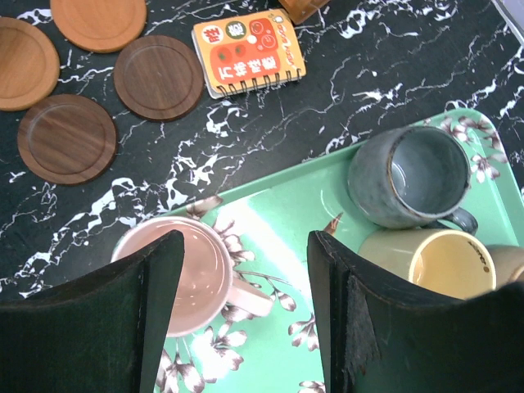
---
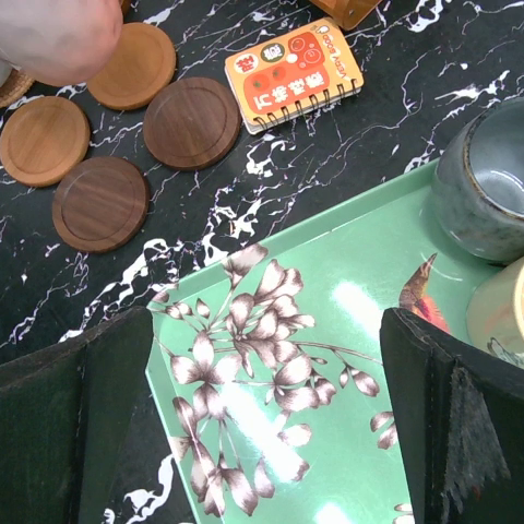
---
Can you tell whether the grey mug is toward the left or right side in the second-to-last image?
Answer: Right
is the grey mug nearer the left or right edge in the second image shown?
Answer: Right
